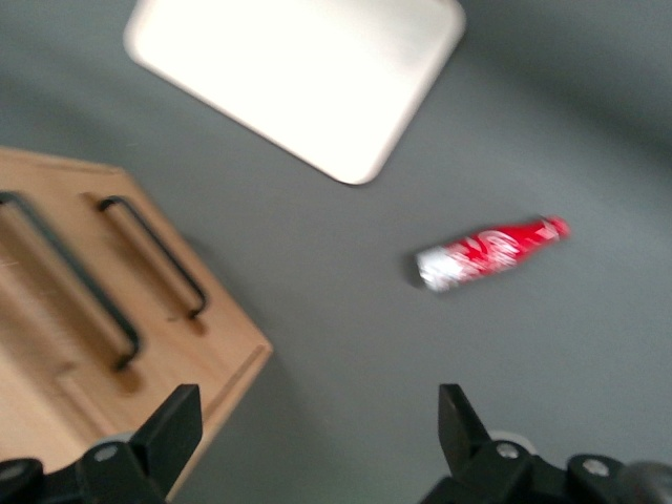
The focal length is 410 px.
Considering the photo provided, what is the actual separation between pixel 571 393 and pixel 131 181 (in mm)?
698

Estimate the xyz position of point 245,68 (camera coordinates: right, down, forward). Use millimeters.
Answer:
(-128, -247, 539)

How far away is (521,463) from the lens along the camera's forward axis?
9.1 centimetres

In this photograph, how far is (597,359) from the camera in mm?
567

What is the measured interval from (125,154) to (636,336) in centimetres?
76.2

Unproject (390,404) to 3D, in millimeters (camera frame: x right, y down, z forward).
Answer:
(73, 225, 596)

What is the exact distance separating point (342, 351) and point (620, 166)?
451 mm

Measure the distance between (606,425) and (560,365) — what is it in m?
0.12

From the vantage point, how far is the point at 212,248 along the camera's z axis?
1.904 ft

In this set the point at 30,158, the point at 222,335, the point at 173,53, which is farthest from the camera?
the point at 173,53

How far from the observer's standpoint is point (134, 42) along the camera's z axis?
1.786 ft

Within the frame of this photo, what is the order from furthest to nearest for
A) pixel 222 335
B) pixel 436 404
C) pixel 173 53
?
1. pixel 436 404
2. pixel 173 53
3. pixel 222 335

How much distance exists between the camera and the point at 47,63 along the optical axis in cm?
55.7

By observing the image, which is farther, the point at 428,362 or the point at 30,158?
the point at 428,362

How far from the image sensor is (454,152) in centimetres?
53.9

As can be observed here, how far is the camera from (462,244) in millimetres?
532

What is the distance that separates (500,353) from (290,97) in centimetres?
46.1

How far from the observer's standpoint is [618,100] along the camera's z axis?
0.52 m

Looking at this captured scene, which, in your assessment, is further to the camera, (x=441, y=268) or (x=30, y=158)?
(x=441, y=268)

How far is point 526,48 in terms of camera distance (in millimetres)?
515

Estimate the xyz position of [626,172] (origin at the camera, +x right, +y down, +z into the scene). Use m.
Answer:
(0.377, -0.106, 0.528)

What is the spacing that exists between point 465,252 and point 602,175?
21.1cm

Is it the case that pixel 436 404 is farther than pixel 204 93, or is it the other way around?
pixel 436 404
